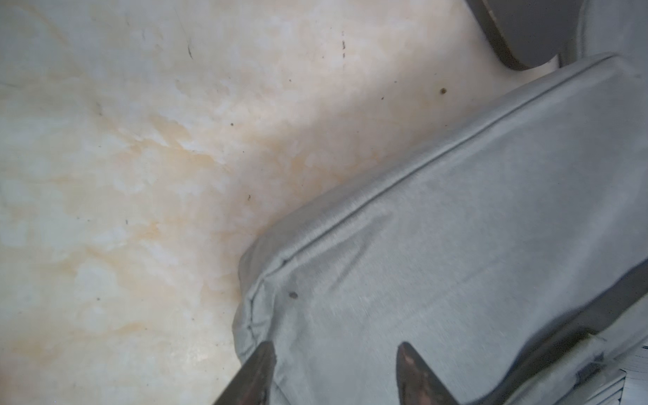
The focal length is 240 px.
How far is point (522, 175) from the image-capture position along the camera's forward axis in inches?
7.61

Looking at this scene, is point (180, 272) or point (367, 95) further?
point (367, 95)

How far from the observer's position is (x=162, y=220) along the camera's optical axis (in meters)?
0.178

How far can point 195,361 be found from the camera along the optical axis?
0.650 ft

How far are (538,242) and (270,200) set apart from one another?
23.8 centimetres

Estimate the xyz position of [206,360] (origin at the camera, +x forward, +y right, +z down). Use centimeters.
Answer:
(20.1, -10.3, 12.9)

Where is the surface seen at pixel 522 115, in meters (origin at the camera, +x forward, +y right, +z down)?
(0.183, 0.154, -0.062)

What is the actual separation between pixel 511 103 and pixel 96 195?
1.005ft

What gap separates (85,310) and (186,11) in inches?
8.35

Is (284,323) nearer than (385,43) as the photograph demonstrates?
Yes

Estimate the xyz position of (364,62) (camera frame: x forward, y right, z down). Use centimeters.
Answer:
(22.3, 3.8, -12.2)

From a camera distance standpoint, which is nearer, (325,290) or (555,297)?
(325,290)

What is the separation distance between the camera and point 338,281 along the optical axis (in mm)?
159

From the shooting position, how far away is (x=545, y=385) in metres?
0.208

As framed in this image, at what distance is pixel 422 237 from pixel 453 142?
0.067 meters

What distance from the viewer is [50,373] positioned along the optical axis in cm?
16.3

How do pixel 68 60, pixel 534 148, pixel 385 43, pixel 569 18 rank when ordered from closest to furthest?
1. pixel 68 60
2. pixel 534 148
3. pixel 385 43
4. pixel 569 18

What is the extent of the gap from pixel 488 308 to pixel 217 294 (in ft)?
0.758

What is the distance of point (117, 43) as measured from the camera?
0.518 ft

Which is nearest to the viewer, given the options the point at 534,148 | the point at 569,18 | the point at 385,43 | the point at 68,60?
the point at 68,60

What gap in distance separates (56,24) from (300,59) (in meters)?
0.154

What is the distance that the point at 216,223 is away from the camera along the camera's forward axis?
0.192 m

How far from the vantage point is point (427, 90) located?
25.2cm
